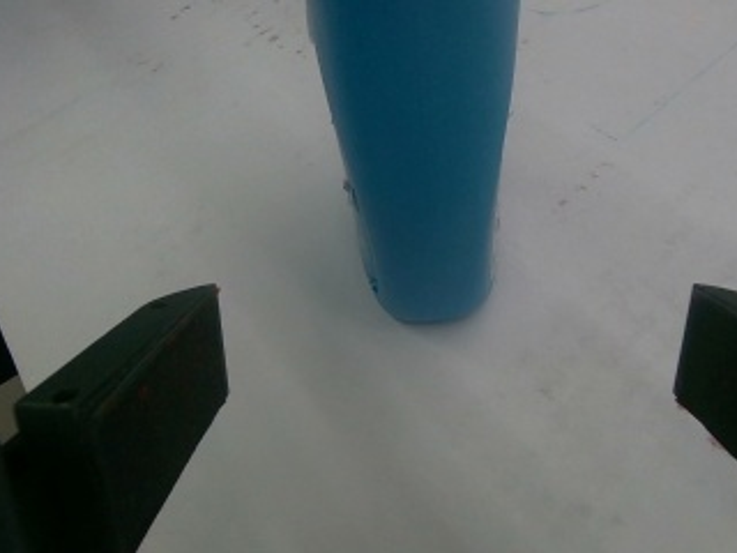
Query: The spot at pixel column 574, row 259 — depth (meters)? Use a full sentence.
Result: The spot at pixel column 574, row 259 sits 0.253 m from the camera.
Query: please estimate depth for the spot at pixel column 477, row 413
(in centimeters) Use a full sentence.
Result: The spot at pixel column 477, row 413 sits 23.0 cm from the camera.
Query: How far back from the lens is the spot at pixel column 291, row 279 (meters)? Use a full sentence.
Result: The z-distance from the camera to the spot at pixel column 291, row 279 is 0.285 m.
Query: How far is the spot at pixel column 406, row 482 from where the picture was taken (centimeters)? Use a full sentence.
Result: The spot at pixel column 406, row 482 appears at a camera distance of 21.9 cm.
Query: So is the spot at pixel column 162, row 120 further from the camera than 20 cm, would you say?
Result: yes
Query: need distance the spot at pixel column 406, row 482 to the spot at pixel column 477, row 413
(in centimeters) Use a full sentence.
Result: The distance separating the spot at pixel column 406, row 482 and the spot at pixel column 477, row 413 is roughly 4.5 cm.
